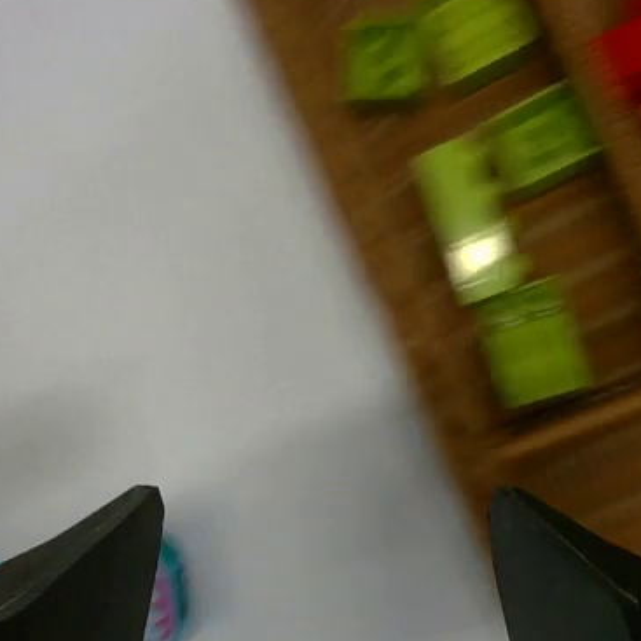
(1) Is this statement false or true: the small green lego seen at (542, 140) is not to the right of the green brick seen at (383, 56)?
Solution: false
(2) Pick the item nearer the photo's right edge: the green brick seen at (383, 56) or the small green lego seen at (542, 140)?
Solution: the small green lego
